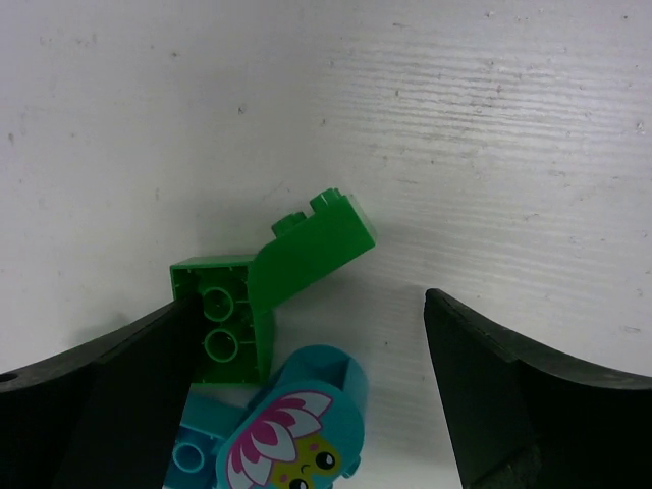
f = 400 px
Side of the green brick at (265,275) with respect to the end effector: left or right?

Left.

